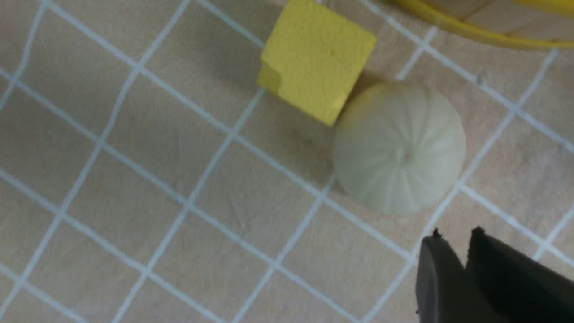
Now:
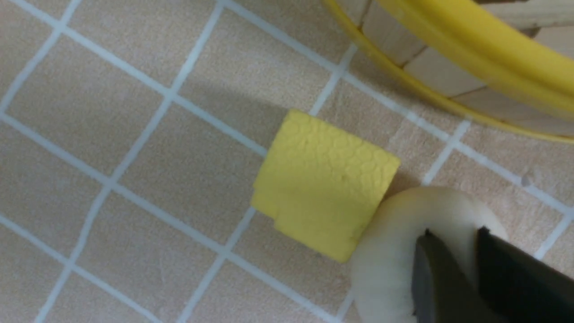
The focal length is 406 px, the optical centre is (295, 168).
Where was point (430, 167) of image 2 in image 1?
[403, 66]
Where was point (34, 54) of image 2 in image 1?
out of view
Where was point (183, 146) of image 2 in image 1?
[200, 41]
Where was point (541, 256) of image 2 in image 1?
[486, 142]
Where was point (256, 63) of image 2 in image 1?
out of view
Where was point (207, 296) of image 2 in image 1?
[216, 168]
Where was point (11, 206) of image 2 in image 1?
[50, 89]
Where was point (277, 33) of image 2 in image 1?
out of view
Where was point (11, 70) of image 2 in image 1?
out of view
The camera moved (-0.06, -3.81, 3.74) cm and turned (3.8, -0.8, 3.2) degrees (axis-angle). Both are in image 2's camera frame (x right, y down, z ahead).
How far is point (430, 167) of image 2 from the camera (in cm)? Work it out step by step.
Match in image 1: (403, 66)
Lens distortion: small
With the camera's turn undone = (403, 66) rotated by (-3.8, 0.8, -3.2) degrees = (402, 88)
Shift in y = 88 − 167 = -79 px
Pixels from centre = 88 − 168 = -80 px
Depth = (focal length × move down − pixels from centre × move ahead) ÷ shift = (406 × (-3.81) − (-80) × 3.74) ÷ (-79) = (-1546.86 − (-299.2)) ÷ (-79) = -1247.66 ÷ (-79) = 15.8 cm
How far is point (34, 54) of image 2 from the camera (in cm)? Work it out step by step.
Match in image 1: out of view, so can't triangulate
Depth ≈ 18.1 cm
